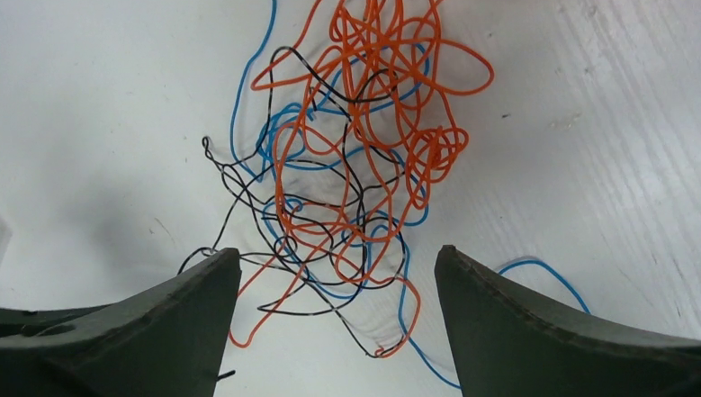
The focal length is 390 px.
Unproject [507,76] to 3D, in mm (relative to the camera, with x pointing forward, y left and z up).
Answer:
(187, -75, 58)

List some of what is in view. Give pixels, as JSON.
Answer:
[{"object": "cables", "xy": [355, 166]}]

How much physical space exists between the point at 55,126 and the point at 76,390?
36.3 cm

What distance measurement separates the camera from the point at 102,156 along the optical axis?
32.1 centimetres

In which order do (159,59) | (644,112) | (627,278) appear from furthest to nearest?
(159,59), (627,278), (644,112)

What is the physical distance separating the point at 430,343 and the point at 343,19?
20.5cm

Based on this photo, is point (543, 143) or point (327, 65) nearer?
point (543, 143)

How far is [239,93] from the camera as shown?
24.7 centimetres

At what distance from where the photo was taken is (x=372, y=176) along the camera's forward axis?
23.1 cm

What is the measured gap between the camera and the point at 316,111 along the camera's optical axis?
23.1cm

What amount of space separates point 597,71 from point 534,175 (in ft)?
0.172

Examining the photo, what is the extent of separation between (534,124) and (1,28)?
41.2 centimetres

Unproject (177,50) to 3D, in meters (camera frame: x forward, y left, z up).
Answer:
(0.255, 0.115, 0.098)

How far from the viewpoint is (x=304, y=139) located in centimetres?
24.0

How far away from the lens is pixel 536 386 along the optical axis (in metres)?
0.074

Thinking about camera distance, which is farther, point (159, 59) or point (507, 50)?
point (159, 59)

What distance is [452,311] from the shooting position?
0.129 m

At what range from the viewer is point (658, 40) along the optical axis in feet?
0.531
